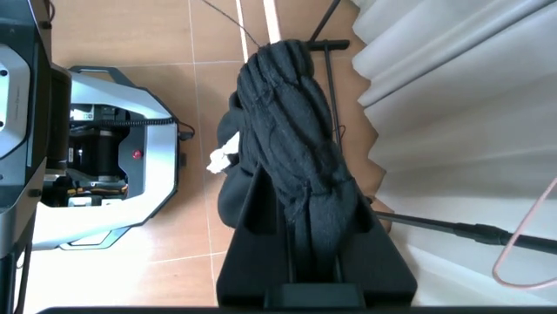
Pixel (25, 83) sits 35.2 centimeters from the camera.
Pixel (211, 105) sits 122.6 centimeters from the camera.
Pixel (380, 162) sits 130.2 centimeters from the camera.
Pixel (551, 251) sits 37.5 centimeters from the camera.
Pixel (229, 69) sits 125.2 centimeters from the camera.
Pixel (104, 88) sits 90.9 centimeters from the camera.
